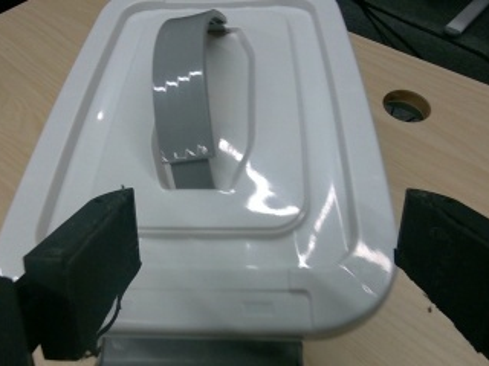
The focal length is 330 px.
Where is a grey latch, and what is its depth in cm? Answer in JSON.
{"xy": [199, 351], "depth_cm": 14.0}
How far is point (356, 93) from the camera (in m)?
0.183
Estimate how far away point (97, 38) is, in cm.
23.4
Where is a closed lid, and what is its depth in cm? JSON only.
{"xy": [222, 189], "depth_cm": 16.3}
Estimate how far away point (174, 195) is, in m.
0.163
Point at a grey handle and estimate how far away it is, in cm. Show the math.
Pixel: (187, 107)
Edges: (153, 96), (208, 100)
Size in the image = √((208 − 153)² + (100 − 96)²) = 55 px
Physical size ≈ 2.7 cm
Depth = focal length × physical size / size in the image = 330 × 2.7 / 55 = 16.2 cm
